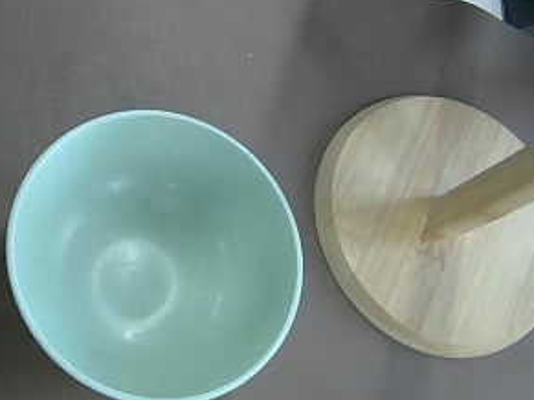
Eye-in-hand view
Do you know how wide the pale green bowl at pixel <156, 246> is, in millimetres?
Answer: 133 mm
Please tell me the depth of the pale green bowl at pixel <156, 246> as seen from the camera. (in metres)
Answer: 0.420 m
